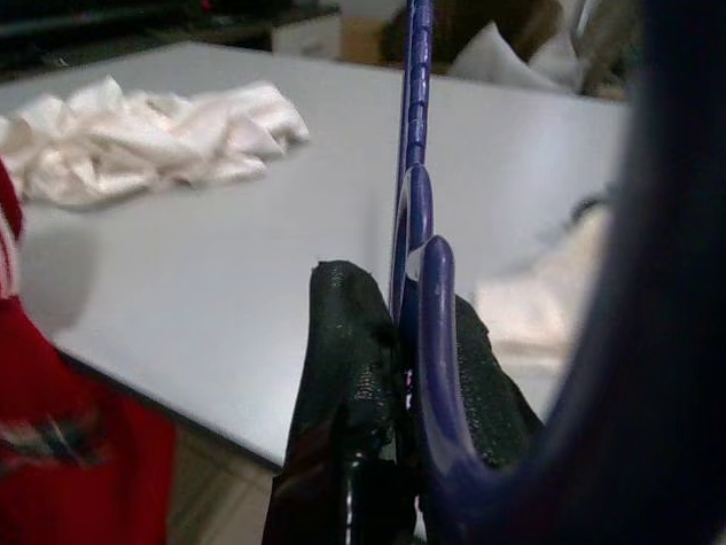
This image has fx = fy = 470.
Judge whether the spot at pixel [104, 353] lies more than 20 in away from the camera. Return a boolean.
False

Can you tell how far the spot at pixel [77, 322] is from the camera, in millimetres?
Approx. 266 mm

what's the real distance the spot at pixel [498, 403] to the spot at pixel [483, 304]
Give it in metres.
Approx. 0.216 m

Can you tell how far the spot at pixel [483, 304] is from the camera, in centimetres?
Approx. 27.5 cm

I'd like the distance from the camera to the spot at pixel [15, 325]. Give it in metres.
Approx. 0.240 m

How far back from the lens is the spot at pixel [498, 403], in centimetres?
Approx. 6.5 cm

